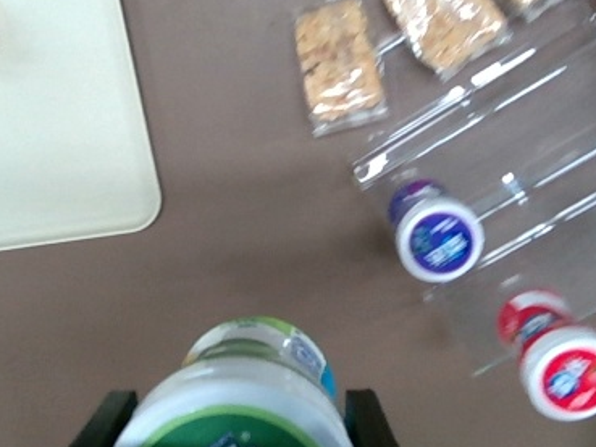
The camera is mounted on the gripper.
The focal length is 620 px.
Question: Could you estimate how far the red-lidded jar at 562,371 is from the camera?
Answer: That's 37.7 cm.

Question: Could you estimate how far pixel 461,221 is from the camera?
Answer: That's 41.5 cm.

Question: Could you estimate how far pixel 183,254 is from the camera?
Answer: That's 60.7 cm.

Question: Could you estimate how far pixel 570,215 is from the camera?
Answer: That's 58.3 cm.

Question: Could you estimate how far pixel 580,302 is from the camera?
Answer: That's 60.8 cm.

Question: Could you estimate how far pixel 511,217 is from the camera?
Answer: That's 58.5 cm.

